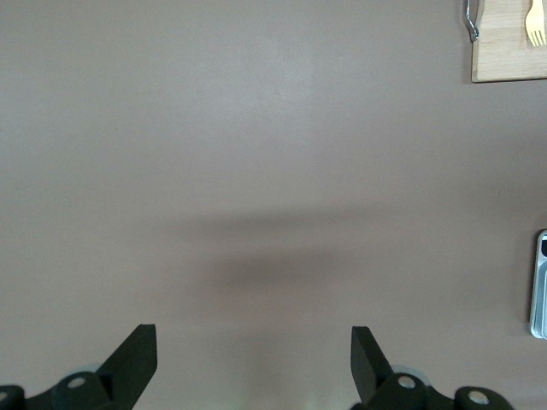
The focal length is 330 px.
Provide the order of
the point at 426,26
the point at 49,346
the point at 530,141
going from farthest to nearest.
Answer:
1. the point at 49,346
2. the point at 530,141
3. the point at 426,26

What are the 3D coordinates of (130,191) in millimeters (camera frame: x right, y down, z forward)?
(-244, -28, 553)

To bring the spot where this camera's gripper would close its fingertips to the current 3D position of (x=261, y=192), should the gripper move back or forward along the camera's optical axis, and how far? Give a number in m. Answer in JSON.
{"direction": "forward", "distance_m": 0.389}

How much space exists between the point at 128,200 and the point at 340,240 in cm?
36.6

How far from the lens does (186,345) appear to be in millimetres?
613

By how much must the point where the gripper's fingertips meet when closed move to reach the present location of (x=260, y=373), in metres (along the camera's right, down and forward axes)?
(-0.020, 0.251, 0.462)

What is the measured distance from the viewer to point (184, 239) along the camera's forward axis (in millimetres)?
571

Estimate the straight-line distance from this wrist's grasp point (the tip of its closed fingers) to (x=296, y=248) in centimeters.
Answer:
41.2

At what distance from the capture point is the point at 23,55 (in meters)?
0.509

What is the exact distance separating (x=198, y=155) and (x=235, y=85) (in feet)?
0.408

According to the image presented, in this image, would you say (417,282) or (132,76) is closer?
(132,76)

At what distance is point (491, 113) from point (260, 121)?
371 millimetres

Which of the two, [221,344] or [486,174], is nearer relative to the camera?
[486,174]

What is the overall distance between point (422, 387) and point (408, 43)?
53.4cm

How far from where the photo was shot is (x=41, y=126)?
0.530 meters

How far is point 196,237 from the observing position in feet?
1.869

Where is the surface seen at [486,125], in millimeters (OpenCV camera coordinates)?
(341, -136, 532)

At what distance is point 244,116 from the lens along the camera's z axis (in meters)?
0.528

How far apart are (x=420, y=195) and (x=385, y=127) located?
0.128 metres

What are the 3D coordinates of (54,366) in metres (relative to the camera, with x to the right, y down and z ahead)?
(-0.420, 0.298, 0.621)

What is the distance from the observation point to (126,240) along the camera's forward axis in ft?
1.873

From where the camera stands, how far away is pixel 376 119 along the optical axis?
0.530 m

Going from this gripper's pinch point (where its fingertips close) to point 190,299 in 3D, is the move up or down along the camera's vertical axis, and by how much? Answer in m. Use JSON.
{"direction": "down", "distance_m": 0.101}

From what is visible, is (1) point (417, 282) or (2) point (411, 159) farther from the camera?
(1) point (417, 282)

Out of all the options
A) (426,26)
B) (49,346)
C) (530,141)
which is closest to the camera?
(426,26)

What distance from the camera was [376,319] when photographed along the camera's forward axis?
0.602 m

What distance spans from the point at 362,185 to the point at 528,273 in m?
0.343
